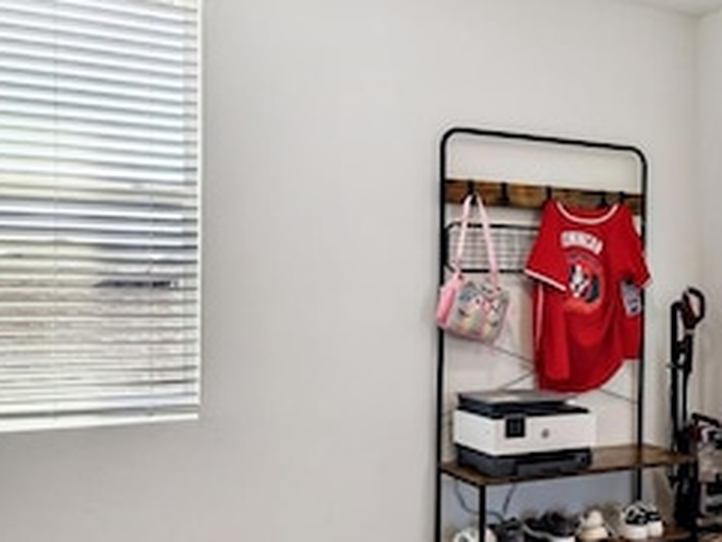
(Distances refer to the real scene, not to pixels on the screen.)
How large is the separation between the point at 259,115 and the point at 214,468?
1.27m

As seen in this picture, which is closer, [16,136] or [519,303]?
[16,136]

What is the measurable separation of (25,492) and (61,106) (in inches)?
49.3

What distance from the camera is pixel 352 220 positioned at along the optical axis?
141 inches

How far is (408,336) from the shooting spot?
12.0ft

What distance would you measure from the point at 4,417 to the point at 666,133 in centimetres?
292

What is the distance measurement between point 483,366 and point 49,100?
1.84 m

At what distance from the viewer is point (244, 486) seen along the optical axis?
3.41 metres

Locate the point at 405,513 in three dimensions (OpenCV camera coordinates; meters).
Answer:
(0.19, 0.95, 3.62)

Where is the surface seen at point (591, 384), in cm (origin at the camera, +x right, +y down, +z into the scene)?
(99, 49, 380)

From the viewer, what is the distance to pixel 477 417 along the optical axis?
135 inches

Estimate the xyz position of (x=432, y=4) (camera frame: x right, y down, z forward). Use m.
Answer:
(0.31, -1.06, 3.73)

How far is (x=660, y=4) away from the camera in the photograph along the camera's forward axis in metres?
4.09

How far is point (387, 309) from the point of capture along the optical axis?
362 cm

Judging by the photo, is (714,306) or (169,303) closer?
(169,303)

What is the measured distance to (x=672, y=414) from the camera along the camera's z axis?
13.0 ft

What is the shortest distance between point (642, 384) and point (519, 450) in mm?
944

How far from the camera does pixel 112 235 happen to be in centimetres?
331

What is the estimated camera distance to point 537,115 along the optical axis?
3883 millimetres

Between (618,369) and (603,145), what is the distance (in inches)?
39.2
